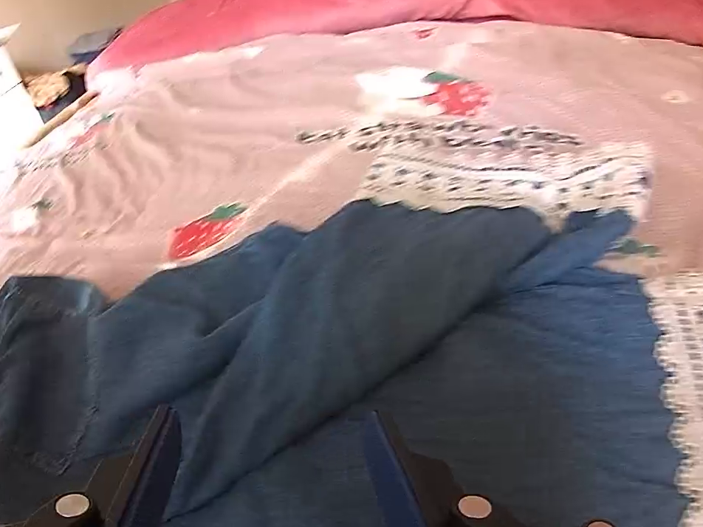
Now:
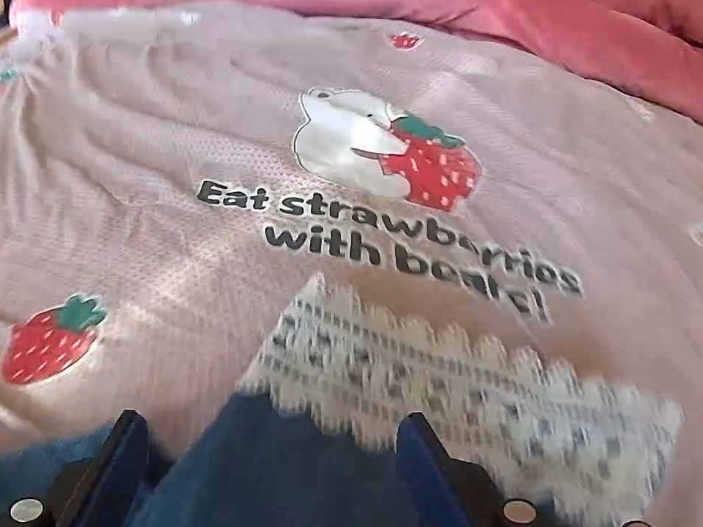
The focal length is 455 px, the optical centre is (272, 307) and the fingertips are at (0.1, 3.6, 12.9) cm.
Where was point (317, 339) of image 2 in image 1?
[396, 172]
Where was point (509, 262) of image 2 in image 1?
[523, 133]
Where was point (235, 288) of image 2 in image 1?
[335, 173]
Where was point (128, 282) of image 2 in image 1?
[261, 188]
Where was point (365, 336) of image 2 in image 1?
[427, 166]
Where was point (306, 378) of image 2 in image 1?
[393, 190]
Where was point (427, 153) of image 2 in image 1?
[453, 88]
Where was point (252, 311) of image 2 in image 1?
[349, 178]
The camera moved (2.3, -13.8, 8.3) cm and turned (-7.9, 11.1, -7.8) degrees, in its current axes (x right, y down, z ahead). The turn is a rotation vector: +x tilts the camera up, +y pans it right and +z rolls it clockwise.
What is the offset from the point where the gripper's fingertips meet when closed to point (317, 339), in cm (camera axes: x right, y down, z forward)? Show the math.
Same point in image 1: (396, 172)
Lens distortion: small
Corrected for the turn = (396, 172) rotated by (7.9, -11.1, 7.8) degrees = (330, 120)
Disparity in y = 120 - 339 = -219 px
Pixels from centre = 120 - 307 = -187 px
Depth = (focal length * move down - pixels from centre * move ahead) / disparity = (455 * (-13.8) - (-187) * 8.3) / (-219) = (-6279 - (-1552.1)) / (-219) = -4726.9 / (-219) = 21.6 cm
Right of the camera = (x - centre x) * depth / focal length = (317 - 272) * 21.6 / 455 = 2.1 cm
Down from the camera = (y - centre y) * depth / focal length = (339 - 307) * 21.6 / 455 = 1.5 cm
From the fingertips = (right, down, depth) - fingertips = (2.1, 1.5, 21.6) - (0.1, 3.6, 12.9) = (2.0, -2.1, 8.7) cm
Is that point where the fingertips would close? no
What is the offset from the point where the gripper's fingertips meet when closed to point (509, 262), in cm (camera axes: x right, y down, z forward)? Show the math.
Same point in image 1: (523, 133)
Lens distortion: too large to triangulate
Depth by eye: about 24.6 cm
Right of the camera: about 14.3 cm
Down from the camera: about -2.7 cm
From the fingertips = (right, down, depth) - fingertips = (14.3, -2.7, 24.6) - (0.1, 3.6, 12.9) = (14.2, -6.3, 11.7) cm
Is that point where the fingertips would close? no
